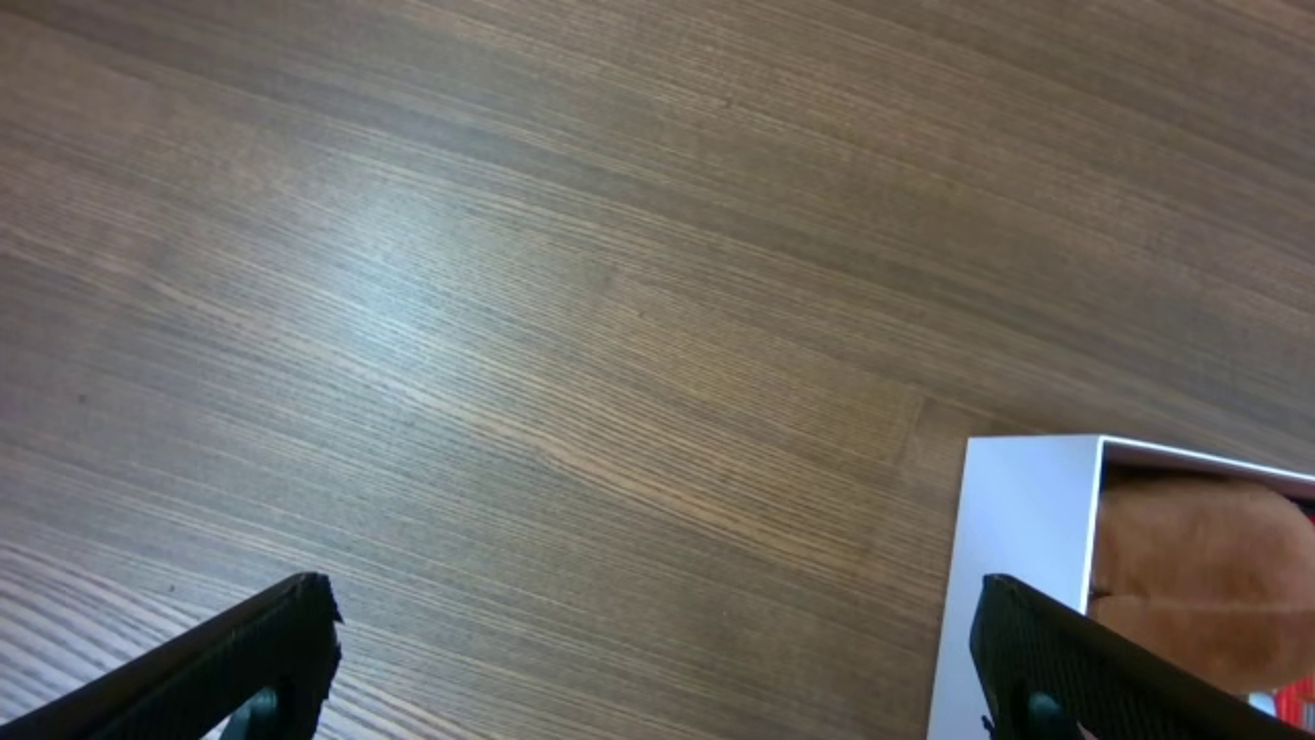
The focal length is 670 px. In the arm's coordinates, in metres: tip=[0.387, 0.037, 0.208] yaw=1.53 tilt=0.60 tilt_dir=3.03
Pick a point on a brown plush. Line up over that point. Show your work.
Brown plush: pixel (1203, 568)
Spot straight below the gripper: (632, 507)
Gap right in the image ≈ 0.212 m
Gap up in the image ≈ -0.017 m
Image right, in the arm's axes = (cos(yaw), sin(yaw)) = (cos(1.53), sin(1.53)) = (0.041, 0.999)
Image up, in the arm's axes = (-sin(yaw), cos(yaw)) = (-0.999, 0.041)
Move = gap right · image right + gap up · image up = 0.212 · (0.041, 0.999) + (-0.017) · (-0.999, 0.041) = (0.026, 0.211) m
Target = tip + move = (0.387, 0.037) + (0.026, 0.211) = (0.413, 0.248) m
Distance to move = √(0.026² + 0.211²) = 0.213 m
Lined up already (within 0.02 m)? 0.213 ≥ 0.02, so no
